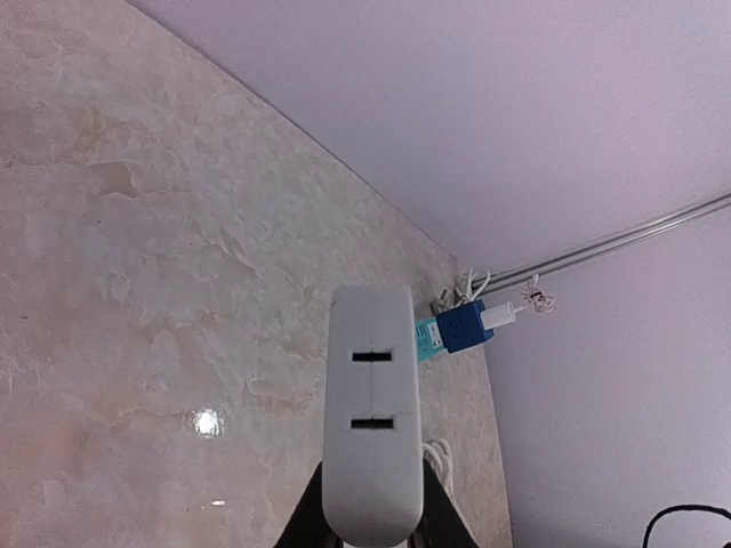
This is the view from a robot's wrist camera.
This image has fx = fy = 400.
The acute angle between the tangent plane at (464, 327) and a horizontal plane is 89°.
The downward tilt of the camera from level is 28°.
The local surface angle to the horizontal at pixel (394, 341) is 51°.
